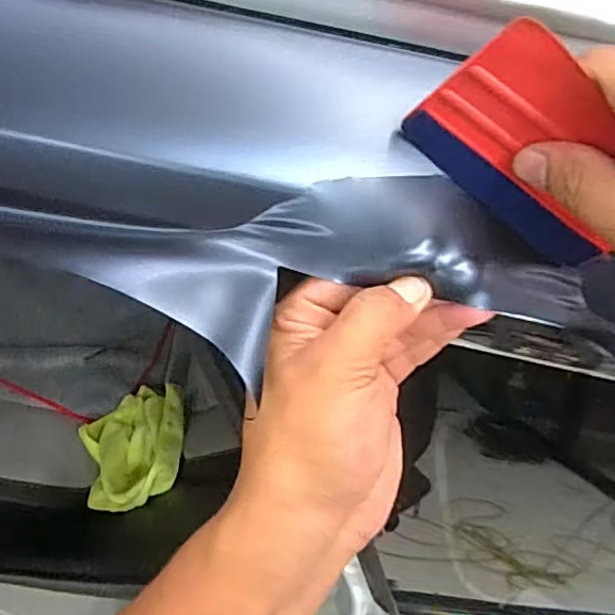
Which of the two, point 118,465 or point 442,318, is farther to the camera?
point 118,465

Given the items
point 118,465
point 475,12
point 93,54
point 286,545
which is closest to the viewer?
point 286,545

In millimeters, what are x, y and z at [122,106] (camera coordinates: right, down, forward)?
(-154, -167, 480)

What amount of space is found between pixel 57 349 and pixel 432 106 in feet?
3.406

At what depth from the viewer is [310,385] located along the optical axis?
239 millimetres

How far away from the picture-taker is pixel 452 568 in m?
1.894

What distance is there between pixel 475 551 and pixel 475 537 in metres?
0.073

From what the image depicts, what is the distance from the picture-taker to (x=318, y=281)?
0.878 feet

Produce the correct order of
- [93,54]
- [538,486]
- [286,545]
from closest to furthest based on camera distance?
1. [286,545]
2. [93,54]
3. [538,486]

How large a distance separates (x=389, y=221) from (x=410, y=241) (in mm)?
13

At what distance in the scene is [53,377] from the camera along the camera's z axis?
1.122 meters

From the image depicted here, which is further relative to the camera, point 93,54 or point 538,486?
point 538,486

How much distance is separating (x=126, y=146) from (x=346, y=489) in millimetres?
378

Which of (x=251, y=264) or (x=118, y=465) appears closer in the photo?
(x=251, y=264)

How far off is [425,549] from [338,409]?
1831 millimetres

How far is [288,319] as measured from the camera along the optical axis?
10.37 inches

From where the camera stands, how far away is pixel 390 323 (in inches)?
9.80

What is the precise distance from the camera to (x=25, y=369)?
109.7cm

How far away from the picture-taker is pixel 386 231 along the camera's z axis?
0.884 feet

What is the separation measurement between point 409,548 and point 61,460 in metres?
1.162

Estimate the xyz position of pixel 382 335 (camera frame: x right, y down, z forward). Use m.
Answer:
(0.027, 0.010, 0.247)

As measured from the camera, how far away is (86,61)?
44.7 cm

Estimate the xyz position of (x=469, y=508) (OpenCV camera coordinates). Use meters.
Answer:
(0.443, 0.560, 1.901)
